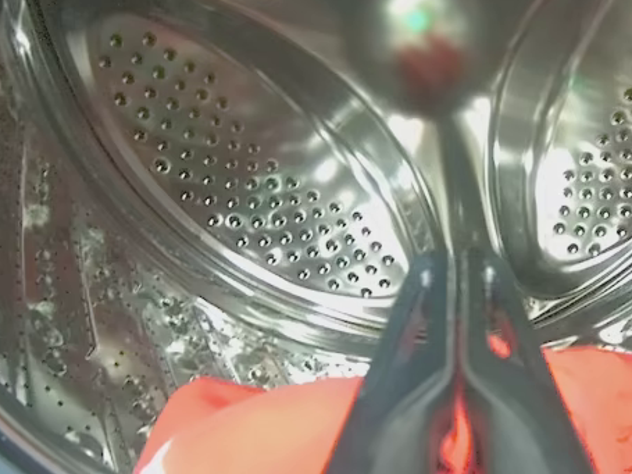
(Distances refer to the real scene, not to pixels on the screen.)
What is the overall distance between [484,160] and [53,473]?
30.1 centimetres

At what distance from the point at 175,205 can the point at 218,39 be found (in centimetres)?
11.8

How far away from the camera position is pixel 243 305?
50.3 centimetres

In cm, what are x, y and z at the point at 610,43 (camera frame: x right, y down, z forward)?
(19.0, -12.5, 41.1)

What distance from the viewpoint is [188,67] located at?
0.458m

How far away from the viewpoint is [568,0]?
15.26 inches

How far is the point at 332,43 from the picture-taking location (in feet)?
1.415

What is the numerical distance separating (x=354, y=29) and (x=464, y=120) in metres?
0.091

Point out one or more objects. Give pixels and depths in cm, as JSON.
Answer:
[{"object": "steel drum", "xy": [235, 145], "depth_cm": 48.0}]

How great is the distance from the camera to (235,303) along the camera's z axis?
0.499m

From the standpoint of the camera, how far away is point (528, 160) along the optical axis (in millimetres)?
449

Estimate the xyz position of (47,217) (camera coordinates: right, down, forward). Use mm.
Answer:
(-155, -13, 439)

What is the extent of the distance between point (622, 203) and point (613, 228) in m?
0.021

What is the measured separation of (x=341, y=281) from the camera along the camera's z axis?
0.512m

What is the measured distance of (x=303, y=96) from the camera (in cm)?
45.5
